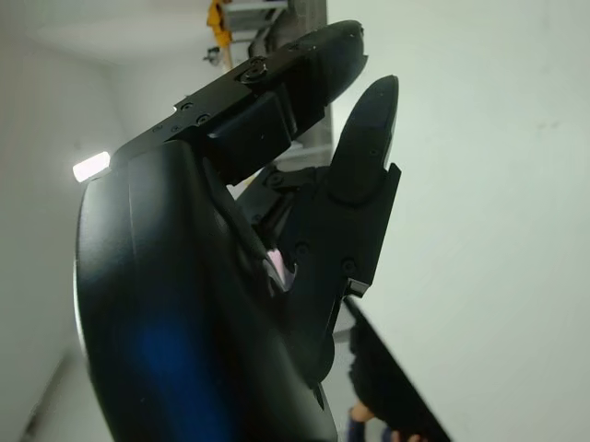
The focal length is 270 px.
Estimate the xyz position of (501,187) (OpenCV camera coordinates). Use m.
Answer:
(0.220, -0.027, 0.280)

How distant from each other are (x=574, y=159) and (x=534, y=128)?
0.041 metres

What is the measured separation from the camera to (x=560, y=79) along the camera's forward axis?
0.208 meters

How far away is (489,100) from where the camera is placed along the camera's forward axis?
0.882 ft

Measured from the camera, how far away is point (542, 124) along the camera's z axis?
0.229 meters

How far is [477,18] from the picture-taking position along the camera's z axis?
0.842 ft

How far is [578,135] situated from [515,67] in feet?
0.258

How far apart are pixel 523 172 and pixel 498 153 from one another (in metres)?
0.031

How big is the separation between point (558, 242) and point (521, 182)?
6.2cm

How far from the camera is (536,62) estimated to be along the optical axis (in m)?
0.219

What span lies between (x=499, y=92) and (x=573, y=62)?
6.3 centimetres

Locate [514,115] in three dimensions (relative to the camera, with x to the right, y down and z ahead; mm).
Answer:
(208, -90, 248)

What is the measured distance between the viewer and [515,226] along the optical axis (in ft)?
0.909

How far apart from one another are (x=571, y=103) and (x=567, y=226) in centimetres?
10.2

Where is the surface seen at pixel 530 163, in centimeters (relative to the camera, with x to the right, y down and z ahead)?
(22.1, -4.6, 24.7)

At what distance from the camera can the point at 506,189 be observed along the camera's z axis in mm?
276

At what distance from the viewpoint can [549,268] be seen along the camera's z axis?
0.256 meters

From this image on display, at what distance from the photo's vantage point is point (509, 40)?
235mm
